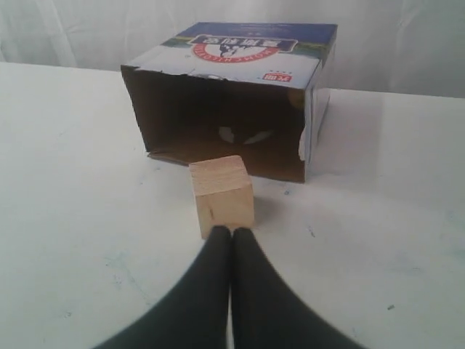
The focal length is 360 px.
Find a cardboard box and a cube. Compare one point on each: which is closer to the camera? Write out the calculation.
Cardboard box: at (225, 89), depth ≈ 41.4 cm
Cube: at (221, 183), depth ≈ 37.0 cm
Depths: 37.0 < 41.4
Closer: cube
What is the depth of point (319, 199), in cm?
42.6
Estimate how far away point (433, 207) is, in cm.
40.2
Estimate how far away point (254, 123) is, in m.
0.450
